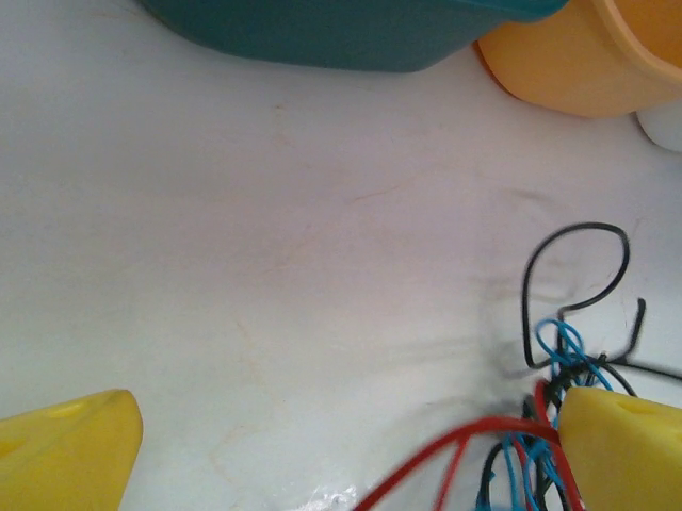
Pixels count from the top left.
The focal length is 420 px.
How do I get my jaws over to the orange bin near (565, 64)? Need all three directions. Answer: 4 inches to the right; 3 inches up; 5 inches forward
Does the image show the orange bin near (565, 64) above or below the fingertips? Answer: Above
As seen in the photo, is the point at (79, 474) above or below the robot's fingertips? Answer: Below
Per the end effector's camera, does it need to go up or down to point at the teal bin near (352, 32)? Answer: Up
